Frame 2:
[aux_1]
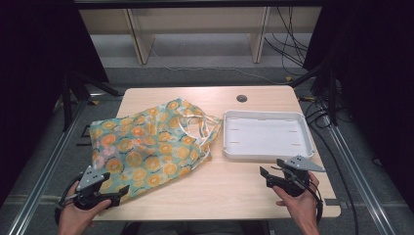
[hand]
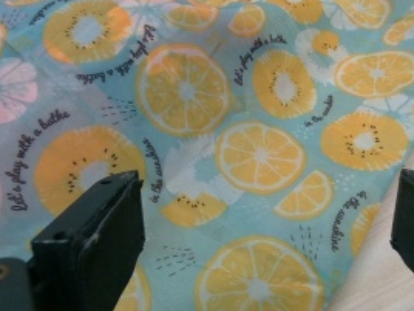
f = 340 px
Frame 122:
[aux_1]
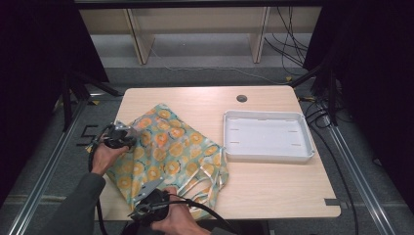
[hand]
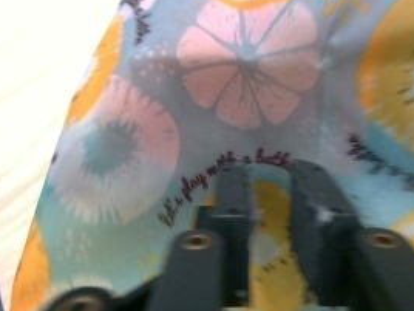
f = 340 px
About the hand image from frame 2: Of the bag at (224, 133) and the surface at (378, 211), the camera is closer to the surface at (378, 211).
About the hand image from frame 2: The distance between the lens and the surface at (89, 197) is 3.4 inches.
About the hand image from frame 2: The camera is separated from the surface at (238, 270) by 6.3 inches.
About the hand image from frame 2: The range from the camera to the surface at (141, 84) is 7.7 inches.
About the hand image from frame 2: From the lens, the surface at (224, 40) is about 8.4 inches away.
